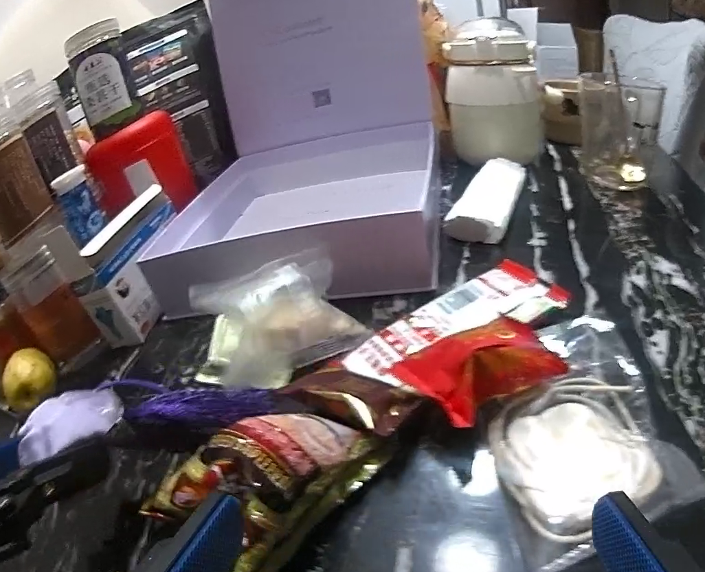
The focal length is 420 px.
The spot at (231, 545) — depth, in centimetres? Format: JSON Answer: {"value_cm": 9.4}
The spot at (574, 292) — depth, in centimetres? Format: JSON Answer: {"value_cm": 24.1}
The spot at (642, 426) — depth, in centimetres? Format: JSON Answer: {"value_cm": 14.3}
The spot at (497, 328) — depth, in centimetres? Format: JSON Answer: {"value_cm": 18.1}
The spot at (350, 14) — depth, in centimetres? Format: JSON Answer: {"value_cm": 37.4}
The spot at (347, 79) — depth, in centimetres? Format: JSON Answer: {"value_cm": 41.0}
